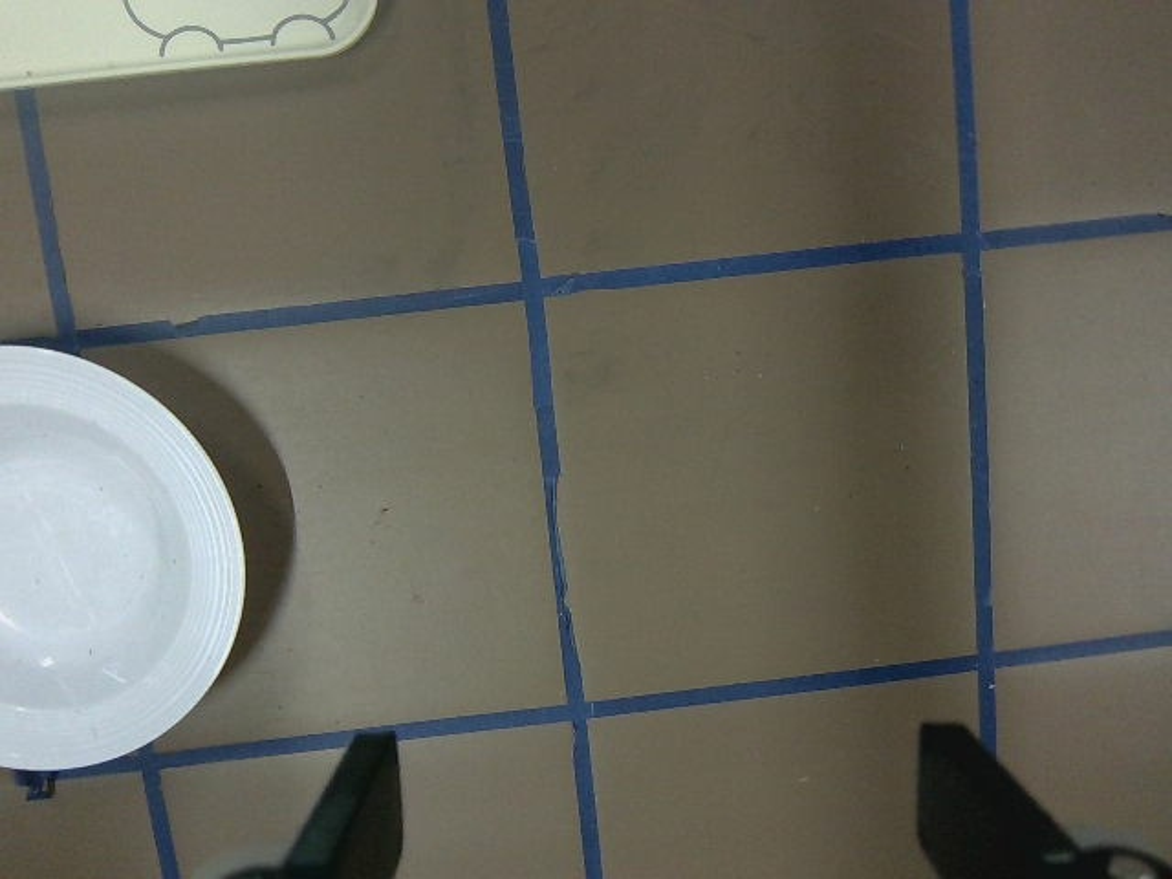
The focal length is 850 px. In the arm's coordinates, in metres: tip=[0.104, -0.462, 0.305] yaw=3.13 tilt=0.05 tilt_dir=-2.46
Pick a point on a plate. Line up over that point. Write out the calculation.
Plate: pixel (119, 530)
Spot straight below the gripper: (591, 500)
Offset right in the image ≈ -0.255 m
Offset up in the image ≈ -0.009 m
Image right, in the arm's axes = (cos(yaw), sin(yaw)) = (cos(3.13), sin(3.13)) = (-1.000, 0.012)
Image up, in the arm's axes = (-sin(yaw), cos(yaw)) = (-0.012, -1.000)
Move = offset right · image right + offset up · image up = -0.255 · (-1.000, 0.012) + (-0.009) · (-0.012, -1.000) = (0.255, 0.006) m
Target = tip + move = (0.104, -0.462) + (0.255, 0.006) = (0.359, -0.456) m
Distance to move = √(0.255² + 0.006²) = 0.255 m
Already lined up (within 0.02 m)? 0.255 ≥ 0.02, so no
